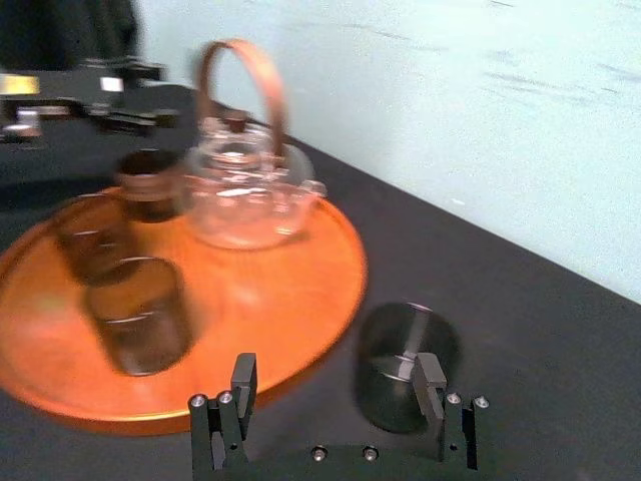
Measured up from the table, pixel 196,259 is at 0.0 cm.
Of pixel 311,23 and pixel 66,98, pixel 66,98 is lower.
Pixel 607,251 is 2.8 cm above the table.
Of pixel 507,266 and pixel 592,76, pixel 507,266 is lower.
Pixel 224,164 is 8.7 cm above the table.
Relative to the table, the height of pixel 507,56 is 17.4 cm.
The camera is 25.0 cm above the table.
